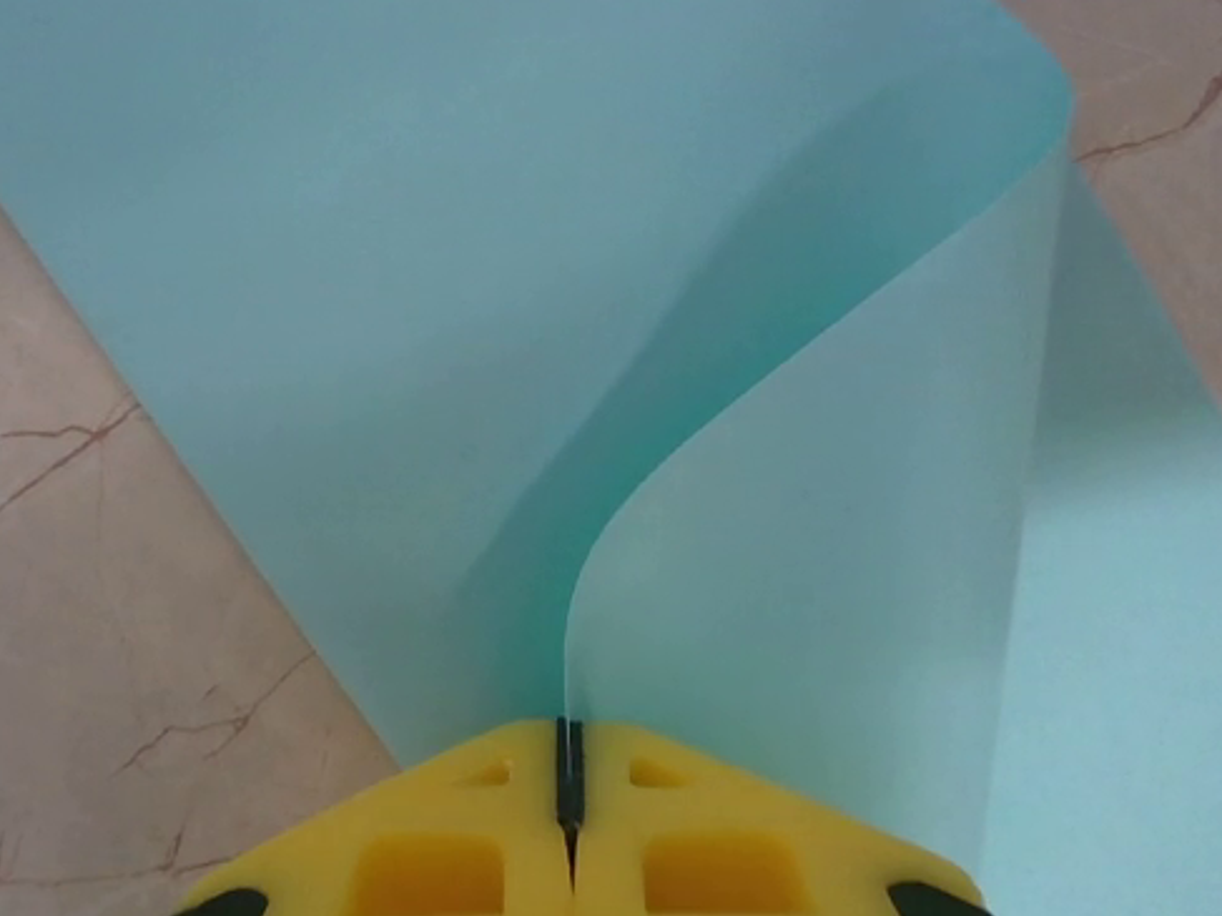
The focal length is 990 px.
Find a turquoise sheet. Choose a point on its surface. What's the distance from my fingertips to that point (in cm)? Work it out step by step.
Where the fingertips would meet: pixel (573, 780), depth ~ 9.3 cm
Turquoise sheet: pixel (548, 191), depth ~ 9.7 cm
Forward = object depth - fingertip depth = 9.7 - 9.3 = 0.4 cm
Right of the fingertips ~ -0.2 cm
Down from the fingertips ~ -5.6 cm
Total distance = sqrt(forward**2 + right**2 + down**2) = sqrt(0.4**2 + (-0.2)**2 + (-5.6)**2) = 5.6 cm
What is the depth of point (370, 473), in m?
0.092
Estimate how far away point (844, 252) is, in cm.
10.3
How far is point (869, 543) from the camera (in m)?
0.102
